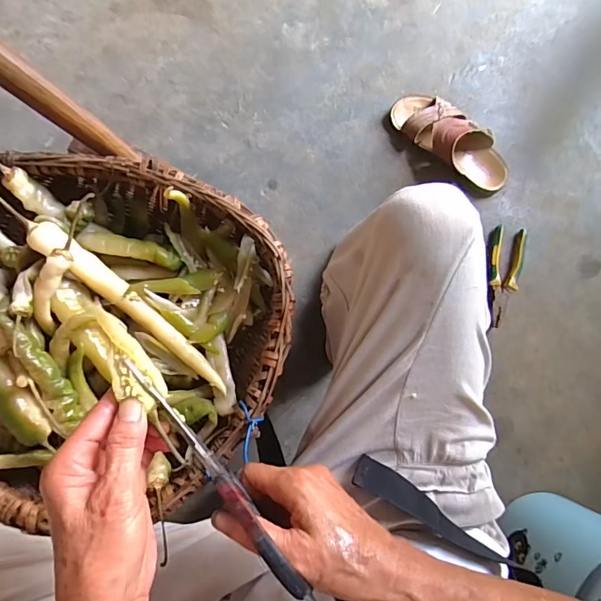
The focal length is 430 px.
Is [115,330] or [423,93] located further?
[423,93]

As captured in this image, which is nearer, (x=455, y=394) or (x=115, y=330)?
(x=115, y=330)

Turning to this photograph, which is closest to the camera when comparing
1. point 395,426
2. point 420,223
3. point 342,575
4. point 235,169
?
point 342,575

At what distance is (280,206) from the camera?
0.842 meters

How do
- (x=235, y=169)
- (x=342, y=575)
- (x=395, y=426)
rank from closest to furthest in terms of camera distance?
(x=342, y=575), (x=395, y=426), (x=235, y=169)

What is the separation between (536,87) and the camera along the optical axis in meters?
0.846

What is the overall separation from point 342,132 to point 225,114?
23.5 centimetres

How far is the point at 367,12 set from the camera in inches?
33.59

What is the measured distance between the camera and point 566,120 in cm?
84.8

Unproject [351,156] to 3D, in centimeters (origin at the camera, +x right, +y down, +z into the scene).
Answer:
(10.0, -28.3, 84.2)

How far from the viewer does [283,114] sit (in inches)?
33.53

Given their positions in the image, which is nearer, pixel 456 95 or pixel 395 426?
pixel 395 426

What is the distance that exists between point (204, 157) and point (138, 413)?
66.8cm

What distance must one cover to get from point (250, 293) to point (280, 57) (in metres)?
0.621

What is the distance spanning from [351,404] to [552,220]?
696 mm

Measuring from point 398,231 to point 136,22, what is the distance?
812mm

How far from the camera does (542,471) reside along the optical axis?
2.823ft

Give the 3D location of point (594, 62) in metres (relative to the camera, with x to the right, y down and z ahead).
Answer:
(0.573, -0.464, 0.834)

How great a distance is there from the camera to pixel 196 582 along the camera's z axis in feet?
1.290

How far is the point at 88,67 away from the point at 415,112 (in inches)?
25.67

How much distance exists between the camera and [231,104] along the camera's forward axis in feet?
2.784

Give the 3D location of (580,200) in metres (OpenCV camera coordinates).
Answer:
(0.558, -0.199, 0.852)

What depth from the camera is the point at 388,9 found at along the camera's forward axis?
85.2 cm
